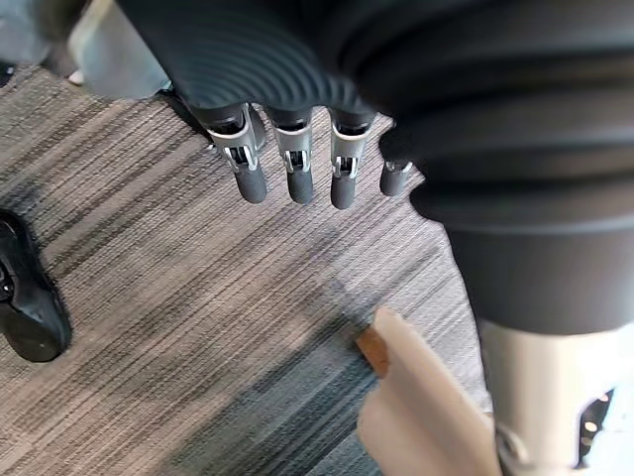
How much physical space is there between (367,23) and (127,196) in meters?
0.45

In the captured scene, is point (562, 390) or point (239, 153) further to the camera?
point (239, 153)

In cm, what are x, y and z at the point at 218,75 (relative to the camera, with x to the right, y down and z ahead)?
(-2.8, -4.5, 7.9)

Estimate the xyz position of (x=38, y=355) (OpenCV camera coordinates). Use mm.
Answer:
(-359, 135, 374)

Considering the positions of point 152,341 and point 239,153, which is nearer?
point 239,153

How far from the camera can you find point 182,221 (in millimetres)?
424

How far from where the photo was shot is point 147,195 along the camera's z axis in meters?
0.41

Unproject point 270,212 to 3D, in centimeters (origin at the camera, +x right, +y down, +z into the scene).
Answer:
(-8.1, -5.2, 45.0)

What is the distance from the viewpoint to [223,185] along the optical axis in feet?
1.42

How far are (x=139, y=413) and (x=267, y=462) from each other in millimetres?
223

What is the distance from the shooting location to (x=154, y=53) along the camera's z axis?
2.94 inches

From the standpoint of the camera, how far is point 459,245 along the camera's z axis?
66mm

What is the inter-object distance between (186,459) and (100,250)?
34.8 centimetres

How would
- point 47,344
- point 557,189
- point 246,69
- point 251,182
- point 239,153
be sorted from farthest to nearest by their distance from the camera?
point 47,344 > point 251,182 > point 239,153 > point 246,69 > point 557,189

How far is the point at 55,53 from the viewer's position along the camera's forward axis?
0.412 feet

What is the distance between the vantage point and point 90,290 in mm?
410

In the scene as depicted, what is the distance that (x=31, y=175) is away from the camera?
1.252ft

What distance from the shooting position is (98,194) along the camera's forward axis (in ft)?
1.31

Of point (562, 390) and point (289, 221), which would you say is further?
point (289, 221)

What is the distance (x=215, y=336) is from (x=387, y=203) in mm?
342

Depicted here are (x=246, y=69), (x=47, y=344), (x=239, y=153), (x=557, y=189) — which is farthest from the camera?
(x=47, y=344)

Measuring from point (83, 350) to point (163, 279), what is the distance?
14.5 centimetres

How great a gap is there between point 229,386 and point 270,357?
7.6 centimetres
